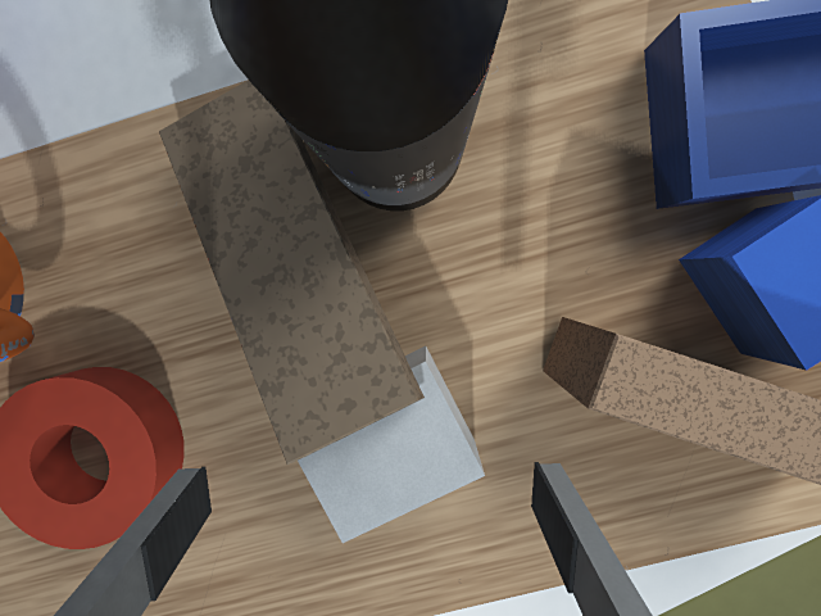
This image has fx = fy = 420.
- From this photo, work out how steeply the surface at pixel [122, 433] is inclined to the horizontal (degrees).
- 0°
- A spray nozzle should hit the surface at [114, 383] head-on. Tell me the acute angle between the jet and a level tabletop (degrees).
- 0°
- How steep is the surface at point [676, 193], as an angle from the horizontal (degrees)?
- 90°
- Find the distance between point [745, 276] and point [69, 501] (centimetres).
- 26.2 centimetres
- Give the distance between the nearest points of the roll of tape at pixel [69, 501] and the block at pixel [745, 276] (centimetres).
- 21.7 centimetres
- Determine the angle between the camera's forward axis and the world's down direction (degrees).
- 5°
